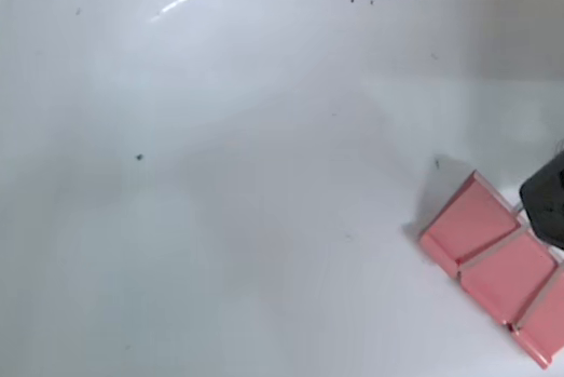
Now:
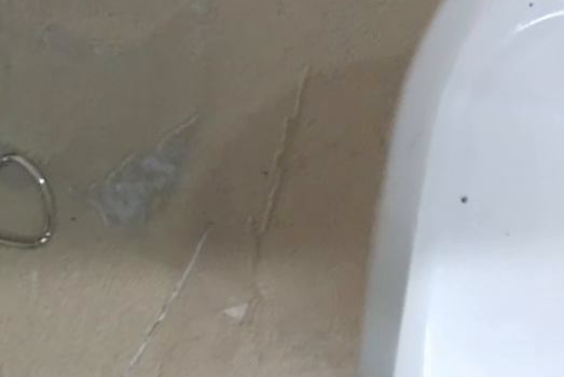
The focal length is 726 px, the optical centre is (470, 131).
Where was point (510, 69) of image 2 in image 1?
[170, 47]
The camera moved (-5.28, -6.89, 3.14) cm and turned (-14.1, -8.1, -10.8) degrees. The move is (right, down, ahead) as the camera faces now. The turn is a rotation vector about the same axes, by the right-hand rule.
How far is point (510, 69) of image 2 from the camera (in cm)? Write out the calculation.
Match in image 1: (170, 47)
Lens distortion: small, but non-square pixels can throw off triangulation
Estimated depth: about 16.3 cm
